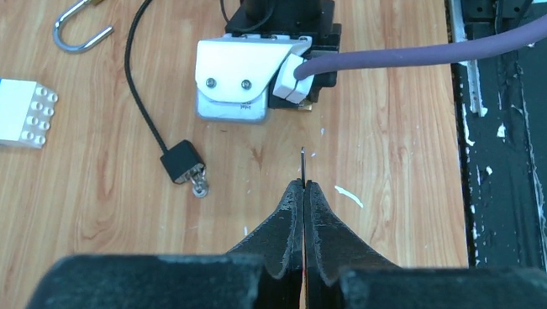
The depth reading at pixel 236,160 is 14.9 inches.
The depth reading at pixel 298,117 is 15.0 inches.
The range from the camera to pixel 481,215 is 13.1 inches.
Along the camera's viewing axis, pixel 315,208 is 4.4 inches out.
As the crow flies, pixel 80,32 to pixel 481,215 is 19.0 inches.
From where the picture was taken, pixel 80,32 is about 17.3 inches away.
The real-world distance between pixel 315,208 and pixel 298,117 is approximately 10.8 inches.
